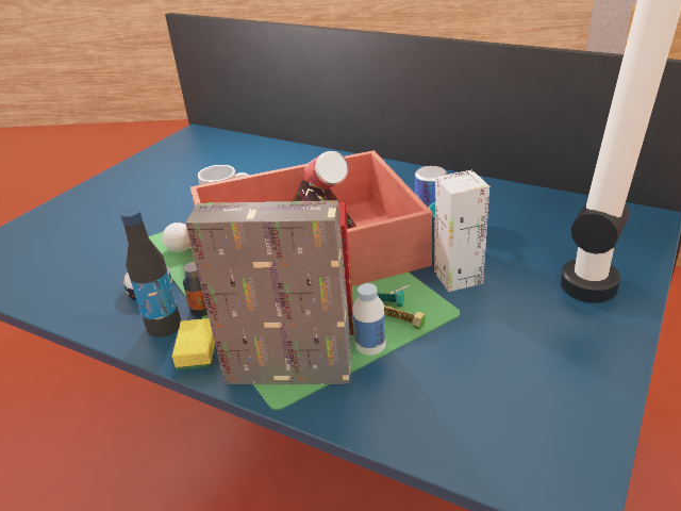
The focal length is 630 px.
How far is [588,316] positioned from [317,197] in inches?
21.58

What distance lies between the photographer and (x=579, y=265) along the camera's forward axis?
3.549 feet

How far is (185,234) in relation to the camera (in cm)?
128.2

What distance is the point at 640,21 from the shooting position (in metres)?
0.84

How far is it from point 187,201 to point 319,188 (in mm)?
389

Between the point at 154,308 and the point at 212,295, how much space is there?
220 mm

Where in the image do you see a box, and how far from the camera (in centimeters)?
[461, 229], 107.1 centimeters

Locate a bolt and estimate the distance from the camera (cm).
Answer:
(407,316), 106.0 cm

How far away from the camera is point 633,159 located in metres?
0.94

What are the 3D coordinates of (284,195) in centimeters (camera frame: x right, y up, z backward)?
(-12.0, 12.9, -135.8)

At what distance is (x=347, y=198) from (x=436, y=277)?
1.089 ft

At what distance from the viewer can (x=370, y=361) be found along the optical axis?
1001 mm

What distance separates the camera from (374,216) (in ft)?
4.51

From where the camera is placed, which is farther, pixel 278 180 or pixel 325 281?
pixel 278 180

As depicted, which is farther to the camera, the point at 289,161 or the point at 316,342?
the point at 289,161

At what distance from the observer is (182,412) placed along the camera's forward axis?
6.211 feet

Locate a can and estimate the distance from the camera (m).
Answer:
(327, 170), 1.207 m

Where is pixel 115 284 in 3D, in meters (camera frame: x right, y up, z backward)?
(-0.434, -0.057, -1.239)

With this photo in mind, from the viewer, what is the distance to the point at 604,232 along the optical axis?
39.52 inches

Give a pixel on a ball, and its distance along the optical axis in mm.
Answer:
[176,237], 1274 mm

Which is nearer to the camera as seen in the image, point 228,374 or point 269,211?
point 269,211
